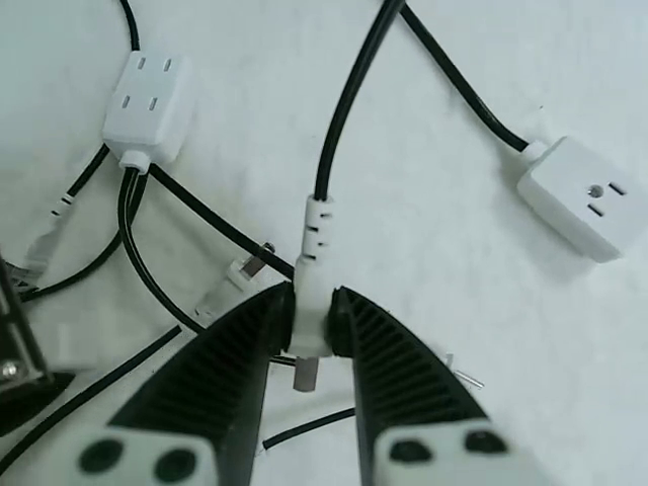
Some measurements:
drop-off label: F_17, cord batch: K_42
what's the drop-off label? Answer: F_17
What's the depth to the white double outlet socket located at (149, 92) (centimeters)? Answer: 19.6 cm.
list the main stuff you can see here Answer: black cords, white sockets, white plugs, gripper fingers
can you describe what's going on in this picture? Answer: a gripper with two dark ridged fingers is holding a white plug on a black cord. around it on a pale surface are more black cords, along with white sockets and plugs.
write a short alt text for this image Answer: a gripper pinches a white plug above a pale surface scattered with black cords and white sockets.
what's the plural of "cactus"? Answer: cacti or cactuses
